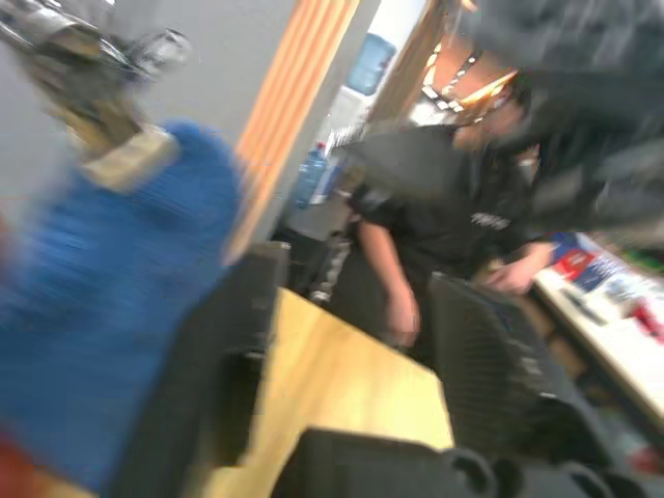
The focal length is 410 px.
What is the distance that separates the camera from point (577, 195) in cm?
13.7

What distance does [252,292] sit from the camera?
0.072 m

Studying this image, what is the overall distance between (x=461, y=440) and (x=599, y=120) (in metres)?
0.109

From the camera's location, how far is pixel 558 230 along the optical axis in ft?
0.497

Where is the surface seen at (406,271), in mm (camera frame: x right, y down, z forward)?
(177, 51, 970)

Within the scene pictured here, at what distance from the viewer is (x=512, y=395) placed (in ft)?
0.223

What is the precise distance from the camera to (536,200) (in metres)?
0.154

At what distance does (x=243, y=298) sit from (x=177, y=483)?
0.102 feet

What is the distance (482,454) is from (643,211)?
0.108m

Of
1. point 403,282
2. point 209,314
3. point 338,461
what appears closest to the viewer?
point 338,461

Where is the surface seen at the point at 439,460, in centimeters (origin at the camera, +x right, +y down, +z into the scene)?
(1.2, 2.3, 4.5)

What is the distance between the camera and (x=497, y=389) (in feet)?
0.232

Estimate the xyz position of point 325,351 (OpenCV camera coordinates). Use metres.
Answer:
(-0.008, 0.125, 0.505)

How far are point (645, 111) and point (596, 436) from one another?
113mm

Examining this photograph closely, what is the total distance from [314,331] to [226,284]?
0.466 meters

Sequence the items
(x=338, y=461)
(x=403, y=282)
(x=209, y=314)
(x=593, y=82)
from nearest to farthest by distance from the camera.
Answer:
(x=338, y=461) < (x=209, y=314) < (x=593, y=82) < (x=403, y=282)

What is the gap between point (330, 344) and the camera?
20.48 inches

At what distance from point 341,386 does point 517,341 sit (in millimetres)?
414

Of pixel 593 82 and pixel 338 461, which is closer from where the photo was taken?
pixel 338 461

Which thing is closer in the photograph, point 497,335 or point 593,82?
point 497,335

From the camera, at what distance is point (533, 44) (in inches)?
5.20

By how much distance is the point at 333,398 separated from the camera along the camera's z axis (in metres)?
0.440

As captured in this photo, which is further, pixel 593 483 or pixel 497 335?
pixel 497 335
